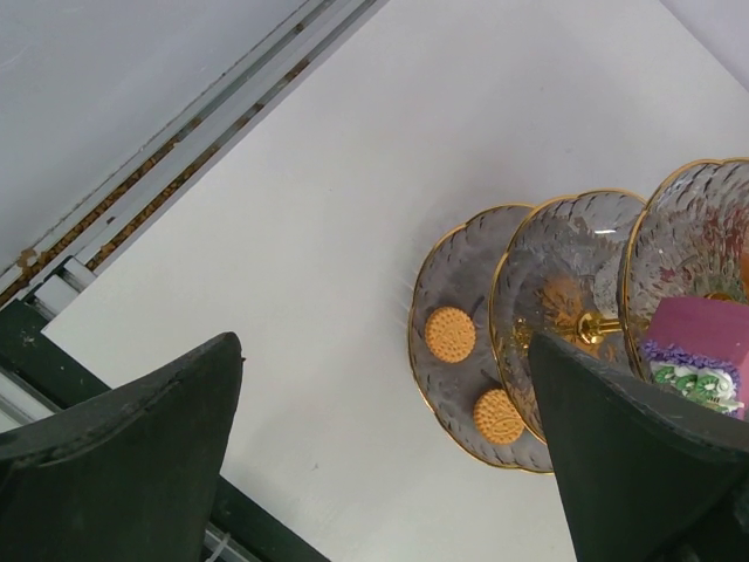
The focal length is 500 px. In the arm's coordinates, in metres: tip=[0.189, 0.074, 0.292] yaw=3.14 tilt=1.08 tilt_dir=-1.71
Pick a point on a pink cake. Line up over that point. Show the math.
Pink cake: pixel (707, 334)
Spot straight below the gripper: (302, 364)
Error right in the image ≈ 0.160 m
Error up in the image ≈ 0.007 m
Image right, in the arm's axes = (cos(yaw), sin(yaw)) = (cos(3.14), sin(3.14)) = (-1.000, 0.002)
Image up, in the arm's axes = (-sin(yaw), cos(yaw)) = (-0.002, -1.000)
Move = error right * image right + error up * image up = 0.160 * (-1.000, 0.002) + 0.007 * (-0.002, -1.000) = (-0.160, -0.007) m
New position = tip + move = (0.189, 0.074) + (-0.160, -0.007) = (0.029, 0.067) m
Length of the move = sqrt((-0.160)^2 + (-0.007)^2) = 0.160 m
Lined up before the move (within 0.02 m)? 0.160 >= 0.02, so no
